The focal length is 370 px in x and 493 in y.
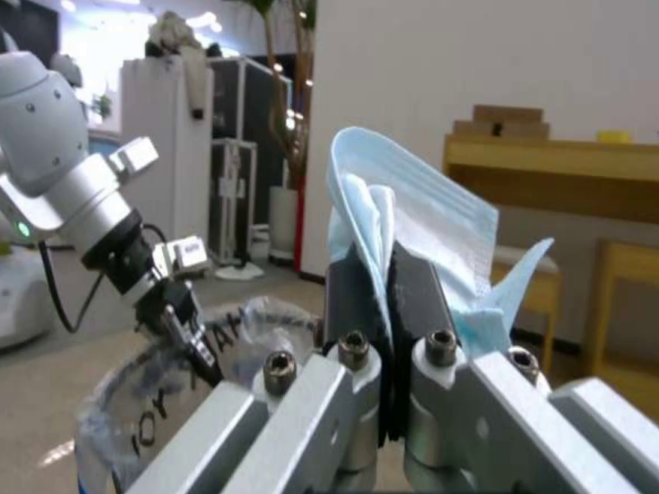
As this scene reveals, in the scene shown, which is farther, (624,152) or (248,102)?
(248,102)

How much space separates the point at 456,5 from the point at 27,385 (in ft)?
7.348

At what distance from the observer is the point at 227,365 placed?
45.3 cm

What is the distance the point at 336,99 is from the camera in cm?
240.5

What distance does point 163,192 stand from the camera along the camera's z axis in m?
2.193

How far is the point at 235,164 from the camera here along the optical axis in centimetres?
263.5

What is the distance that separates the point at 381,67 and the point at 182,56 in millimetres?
1162

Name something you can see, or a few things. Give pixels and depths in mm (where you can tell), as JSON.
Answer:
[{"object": "bin", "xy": [166, 374], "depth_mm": 417}, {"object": "mask", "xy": [422, 232]}]

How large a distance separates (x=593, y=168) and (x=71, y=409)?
6.210 feet

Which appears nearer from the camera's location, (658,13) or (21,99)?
(21,99)

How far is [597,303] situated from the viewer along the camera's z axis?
145.8cm

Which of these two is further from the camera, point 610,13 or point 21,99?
point 610,13

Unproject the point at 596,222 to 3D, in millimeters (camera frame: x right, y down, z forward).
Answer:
(1263, -86, 1686)

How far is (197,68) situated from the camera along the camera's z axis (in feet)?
7.231

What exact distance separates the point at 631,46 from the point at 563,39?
273mm

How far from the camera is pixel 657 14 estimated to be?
1.550 metres

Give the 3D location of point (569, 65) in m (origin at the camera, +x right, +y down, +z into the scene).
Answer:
(1.158, -0.657, 1.726)

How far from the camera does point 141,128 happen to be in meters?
2.244
